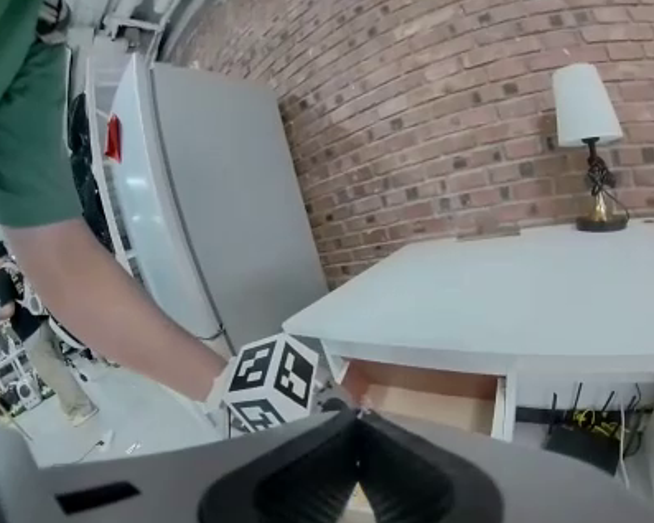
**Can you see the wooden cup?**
No.

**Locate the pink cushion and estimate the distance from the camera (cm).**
No pink cushion visible.

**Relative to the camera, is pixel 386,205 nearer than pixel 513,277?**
No.

